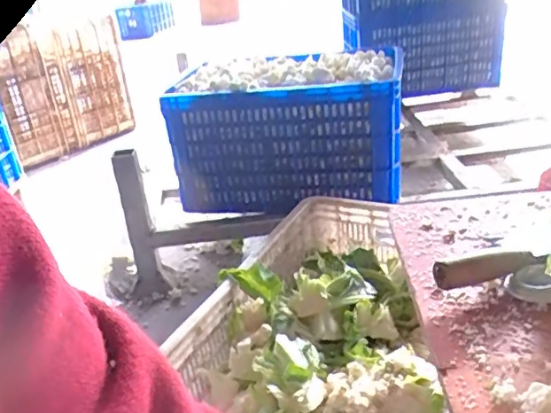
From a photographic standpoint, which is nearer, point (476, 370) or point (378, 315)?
point (476, 370)

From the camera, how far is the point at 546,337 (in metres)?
0.475

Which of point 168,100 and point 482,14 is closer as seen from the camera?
point 168,100

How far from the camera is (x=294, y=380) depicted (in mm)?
676

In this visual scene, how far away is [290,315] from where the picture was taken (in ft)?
2.671

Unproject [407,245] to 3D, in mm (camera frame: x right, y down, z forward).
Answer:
(150, 45, 638)

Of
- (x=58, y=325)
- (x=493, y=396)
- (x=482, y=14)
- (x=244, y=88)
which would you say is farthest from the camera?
(x=482, y=14)

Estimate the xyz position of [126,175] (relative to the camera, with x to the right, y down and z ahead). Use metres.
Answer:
(-0.311, -0.065, 1.173)

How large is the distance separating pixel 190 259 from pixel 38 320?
1202mm

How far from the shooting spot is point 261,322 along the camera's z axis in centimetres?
79.6

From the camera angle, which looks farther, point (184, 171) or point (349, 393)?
point (184, 171)

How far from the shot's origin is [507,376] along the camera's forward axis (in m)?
0.441

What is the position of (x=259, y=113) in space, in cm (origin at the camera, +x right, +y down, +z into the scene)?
(-3.4, -19.1, 116.5)

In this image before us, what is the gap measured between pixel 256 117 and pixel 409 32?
1078mm

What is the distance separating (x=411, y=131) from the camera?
173.2 cm

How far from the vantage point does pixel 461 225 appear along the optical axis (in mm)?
679

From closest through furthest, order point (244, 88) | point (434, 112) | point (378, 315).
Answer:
point (378, 315), point (244, 88), point (434, 112)

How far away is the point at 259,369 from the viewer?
0.697 metres

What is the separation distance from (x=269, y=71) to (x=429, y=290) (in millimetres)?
816

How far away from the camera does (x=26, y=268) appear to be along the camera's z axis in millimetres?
202

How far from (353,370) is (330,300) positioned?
0.121m

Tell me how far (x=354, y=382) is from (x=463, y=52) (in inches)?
73.20

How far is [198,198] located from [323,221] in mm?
354
